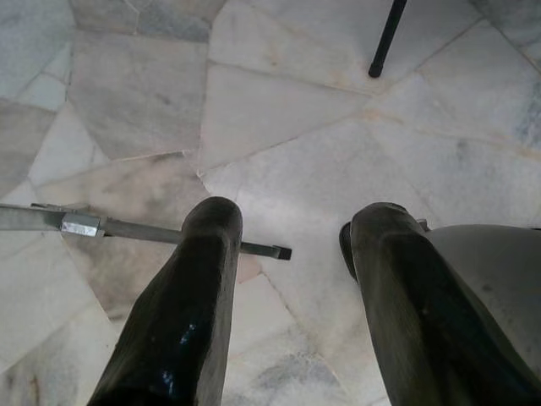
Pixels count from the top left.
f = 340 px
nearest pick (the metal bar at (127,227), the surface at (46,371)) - The metal bar at (127,227)
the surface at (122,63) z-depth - 67.7 centimeters
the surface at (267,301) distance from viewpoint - 60.4 centimeters
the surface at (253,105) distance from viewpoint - 64.1 centimeters
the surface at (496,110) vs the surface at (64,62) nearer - The surface at (496,110)
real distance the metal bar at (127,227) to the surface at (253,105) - 35.5 centimeters
